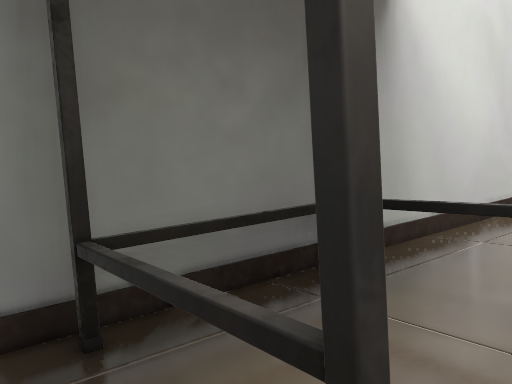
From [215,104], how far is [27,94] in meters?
0.331

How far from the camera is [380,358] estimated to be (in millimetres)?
216

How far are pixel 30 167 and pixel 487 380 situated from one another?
2.205 feet

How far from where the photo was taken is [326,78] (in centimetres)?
20.5

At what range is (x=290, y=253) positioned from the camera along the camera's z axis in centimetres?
97.3

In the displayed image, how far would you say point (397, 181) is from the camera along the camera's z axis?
3.986ft

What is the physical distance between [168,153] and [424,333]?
1.687ft

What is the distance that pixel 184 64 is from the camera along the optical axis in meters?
0.816

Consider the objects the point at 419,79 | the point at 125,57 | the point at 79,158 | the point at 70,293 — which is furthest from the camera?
the point at 419,79

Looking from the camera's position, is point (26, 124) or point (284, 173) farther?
point (284, 173)

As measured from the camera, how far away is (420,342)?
0.593m

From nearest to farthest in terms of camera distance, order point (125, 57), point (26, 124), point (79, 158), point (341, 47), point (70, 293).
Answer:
point (341, 47), point (79, 158), point (26, 124), point (70, 293), point (125, 57)

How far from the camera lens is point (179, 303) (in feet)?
1.191

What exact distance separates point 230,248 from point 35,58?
0.479 metres

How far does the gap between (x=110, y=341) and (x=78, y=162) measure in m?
0.274

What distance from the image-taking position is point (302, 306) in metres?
0.766

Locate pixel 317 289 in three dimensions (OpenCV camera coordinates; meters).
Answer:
(0.119, 0.189, 0.851)

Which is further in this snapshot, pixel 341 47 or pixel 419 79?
pixel 419 79

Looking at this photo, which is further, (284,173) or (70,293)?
(284,173)

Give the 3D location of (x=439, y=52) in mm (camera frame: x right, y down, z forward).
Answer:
(555, -422, 1326)

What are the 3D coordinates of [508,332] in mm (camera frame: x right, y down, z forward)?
(348, 194, 604)

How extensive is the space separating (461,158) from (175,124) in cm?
101.5

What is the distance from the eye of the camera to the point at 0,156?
0.641 meters
